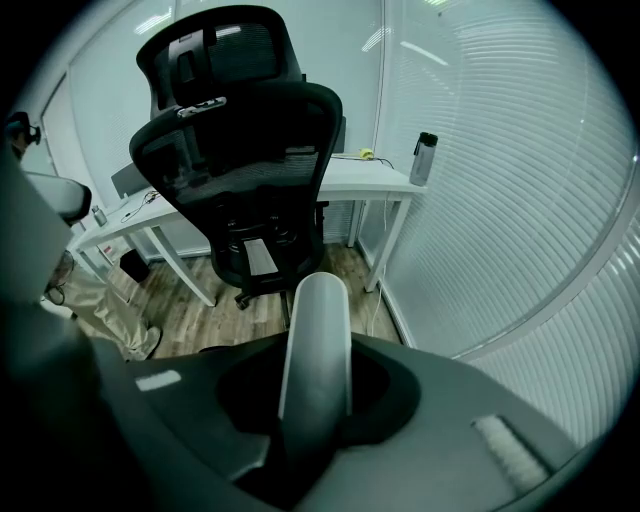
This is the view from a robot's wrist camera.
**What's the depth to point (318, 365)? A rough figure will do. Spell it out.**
Eight centimetres

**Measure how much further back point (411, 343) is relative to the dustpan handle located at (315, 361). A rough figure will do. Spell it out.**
Sixty-five centimetres

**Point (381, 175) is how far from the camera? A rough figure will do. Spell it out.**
Fifty-seven centimetres

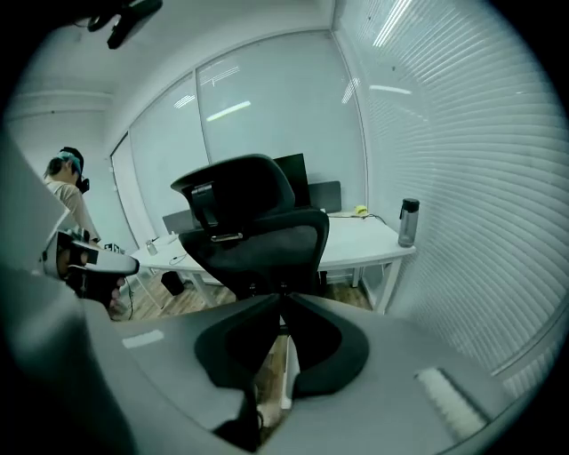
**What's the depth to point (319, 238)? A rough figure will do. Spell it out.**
Thirty-eight centimetres

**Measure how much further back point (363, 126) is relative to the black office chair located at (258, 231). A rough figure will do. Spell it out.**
Forty-one centimetres

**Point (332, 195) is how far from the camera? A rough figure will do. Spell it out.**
Ninety-five centimetres

